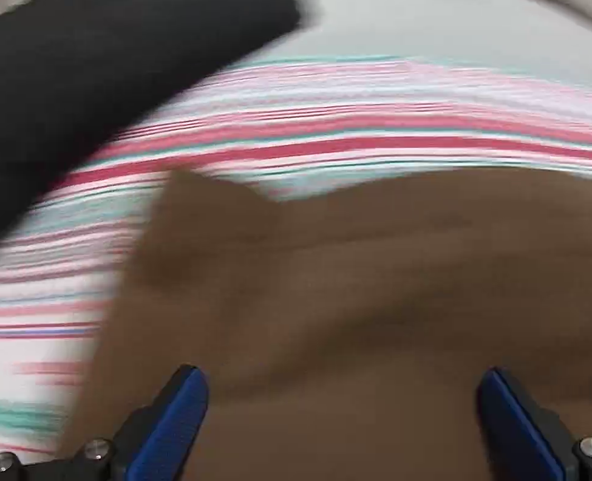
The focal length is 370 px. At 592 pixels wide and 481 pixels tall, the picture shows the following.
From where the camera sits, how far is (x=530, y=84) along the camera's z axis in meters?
0.286

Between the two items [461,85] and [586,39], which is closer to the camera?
[461,85]

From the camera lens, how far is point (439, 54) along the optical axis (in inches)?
12.17

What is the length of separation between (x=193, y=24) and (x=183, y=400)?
0.293 metres

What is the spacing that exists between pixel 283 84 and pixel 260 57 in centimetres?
5.7

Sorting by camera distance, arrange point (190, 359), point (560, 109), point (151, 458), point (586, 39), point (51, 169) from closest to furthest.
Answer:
point (151, 458) → point (190, 359) → point (51, 169) → point (560, 109) → point (586, 39)

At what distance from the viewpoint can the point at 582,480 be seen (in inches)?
1.90

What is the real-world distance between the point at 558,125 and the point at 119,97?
32.9 cm

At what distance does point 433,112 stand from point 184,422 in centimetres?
23.4

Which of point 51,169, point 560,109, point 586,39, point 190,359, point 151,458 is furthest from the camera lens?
point 586,39

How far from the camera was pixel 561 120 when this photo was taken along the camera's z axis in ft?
0.803

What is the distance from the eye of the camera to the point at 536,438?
65 millimetres

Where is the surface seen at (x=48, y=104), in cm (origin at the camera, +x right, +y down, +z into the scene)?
(-16.3, -9.0, 19.1)

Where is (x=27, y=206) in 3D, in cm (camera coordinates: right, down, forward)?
(-16.1, -2.4, 18.0)

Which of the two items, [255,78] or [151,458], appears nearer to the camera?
[151,458]

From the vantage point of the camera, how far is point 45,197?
19.0cm

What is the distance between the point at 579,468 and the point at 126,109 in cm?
28.1

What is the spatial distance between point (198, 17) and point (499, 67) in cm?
28.7

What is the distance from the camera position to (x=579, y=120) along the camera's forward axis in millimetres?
251

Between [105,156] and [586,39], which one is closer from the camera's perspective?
[105,156]

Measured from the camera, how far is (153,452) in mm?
73

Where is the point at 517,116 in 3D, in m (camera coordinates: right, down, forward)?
(0.165, -0.100, 0.240)

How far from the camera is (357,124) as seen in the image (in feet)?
0.725
